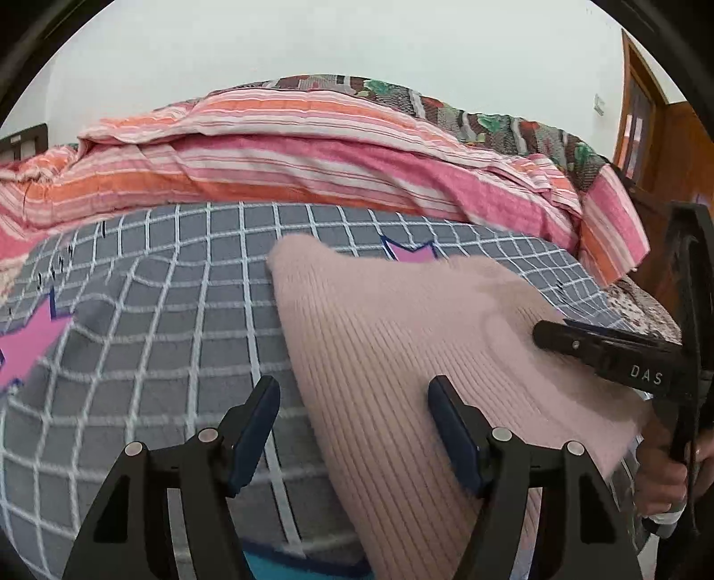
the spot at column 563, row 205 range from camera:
443 millimetres
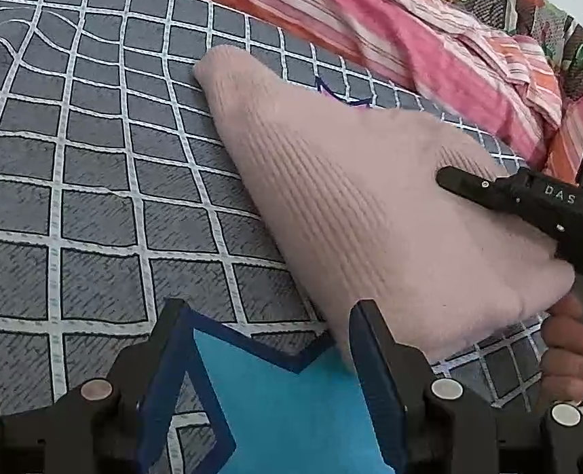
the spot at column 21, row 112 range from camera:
203 millimetres
